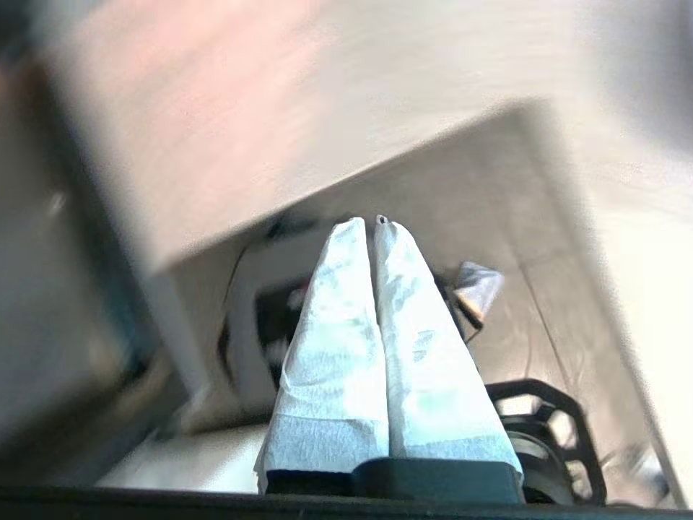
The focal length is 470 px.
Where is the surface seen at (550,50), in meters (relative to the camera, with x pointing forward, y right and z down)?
(0.343, 0.147, -0.151)

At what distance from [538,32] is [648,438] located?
0.341 m

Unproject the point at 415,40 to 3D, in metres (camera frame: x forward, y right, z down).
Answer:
(0.358, 0.052, -0.168)

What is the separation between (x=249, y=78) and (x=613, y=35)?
275mm

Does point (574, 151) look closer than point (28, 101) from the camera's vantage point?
Yes

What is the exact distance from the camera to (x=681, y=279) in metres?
0.363

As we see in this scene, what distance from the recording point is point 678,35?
12.95 inches

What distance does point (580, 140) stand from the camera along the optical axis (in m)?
0.353

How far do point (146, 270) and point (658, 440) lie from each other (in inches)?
19.05

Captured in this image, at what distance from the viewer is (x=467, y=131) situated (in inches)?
14.42

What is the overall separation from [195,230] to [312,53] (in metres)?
0.188

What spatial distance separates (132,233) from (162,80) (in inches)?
5.79

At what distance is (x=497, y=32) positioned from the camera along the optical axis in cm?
34.6

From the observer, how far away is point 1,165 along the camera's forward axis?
45.9 cm

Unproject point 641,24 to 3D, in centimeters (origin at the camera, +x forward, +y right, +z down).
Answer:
(33.0, 20.3, -16.3)

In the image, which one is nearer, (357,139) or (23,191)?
(357,139)

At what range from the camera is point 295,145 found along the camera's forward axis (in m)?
0.393

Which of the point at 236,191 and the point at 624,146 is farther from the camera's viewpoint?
the point at 236,191

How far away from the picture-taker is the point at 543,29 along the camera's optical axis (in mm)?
340

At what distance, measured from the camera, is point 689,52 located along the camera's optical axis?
0.330 meters

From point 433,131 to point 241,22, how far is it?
18.2 centimetres
